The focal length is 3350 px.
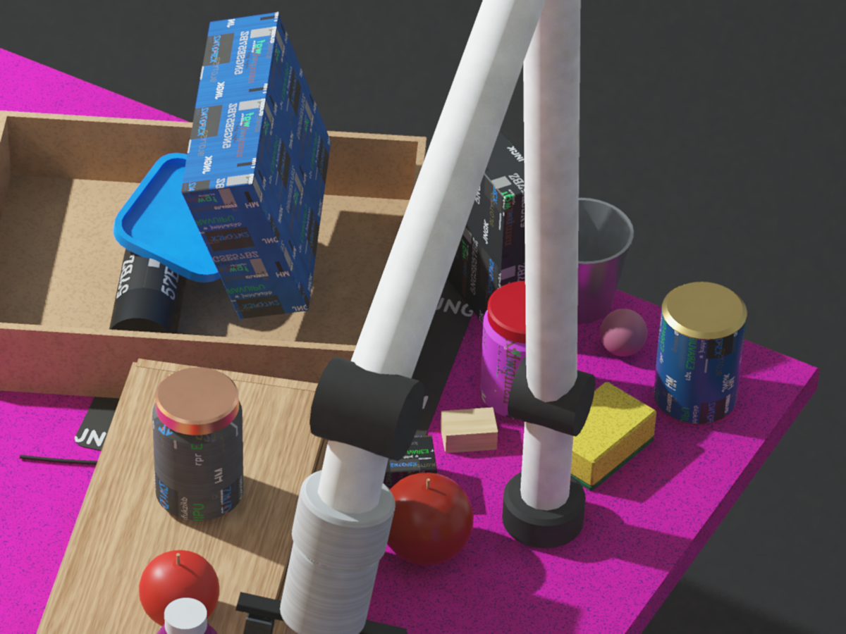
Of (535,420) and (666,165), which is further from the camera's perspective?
(666,165)

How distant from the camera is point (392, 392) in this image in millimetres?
2126

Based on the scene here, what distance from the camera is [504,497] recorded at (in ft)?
9.31

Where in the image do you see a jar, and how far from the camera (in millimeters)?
(198,444), 2545 millimeters

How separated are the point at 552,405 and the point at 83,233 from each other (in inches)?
23.24

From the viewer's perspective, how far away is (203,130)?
114.13 inches

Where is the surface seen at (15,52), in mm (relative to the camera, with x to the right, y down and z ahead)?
(-551, -358, 4532)

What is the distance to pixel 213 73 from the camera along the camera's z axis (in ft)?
9.66

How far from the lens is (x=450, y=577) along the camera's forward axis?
9.224 feet

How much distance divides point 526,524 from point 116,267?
506 millimetres

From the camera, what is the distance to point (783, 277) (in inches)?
166.47

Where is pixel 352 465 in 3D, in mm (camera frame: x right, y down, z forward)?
(-46, 95, 2153)

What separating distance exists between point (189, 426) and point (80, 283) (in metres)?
0.56

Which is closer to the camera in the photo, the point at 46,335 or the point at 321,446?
the point at 321,446

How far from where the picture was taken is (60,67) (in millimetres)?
4509

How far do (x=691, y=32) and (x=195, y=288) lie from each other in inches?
66.18

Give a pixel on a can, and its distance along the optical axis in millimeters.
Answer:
(699, 353), 2895 millimeters

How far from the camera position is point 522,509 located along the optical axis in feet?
9.27

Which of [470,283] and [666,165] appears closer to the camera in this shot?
[470,283]
